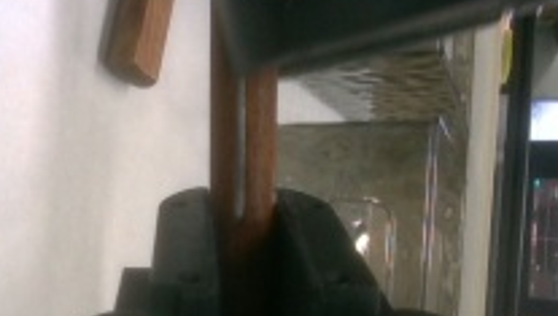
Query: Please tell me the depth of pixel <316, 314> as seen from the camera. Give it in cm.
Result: ~7.2 cm.
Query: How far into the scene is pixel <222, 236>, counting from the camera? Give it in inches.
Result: ~3.4 in.
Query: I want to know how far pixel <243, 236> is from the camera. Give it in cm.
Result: ~8.6 cm.
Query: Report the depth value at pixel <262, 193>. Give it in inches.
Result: ~3.3 in.
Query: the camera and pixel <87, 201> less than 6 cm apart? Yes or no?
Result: No.
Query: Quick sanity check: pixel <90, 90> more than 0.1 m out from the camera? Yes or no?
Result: Yes.
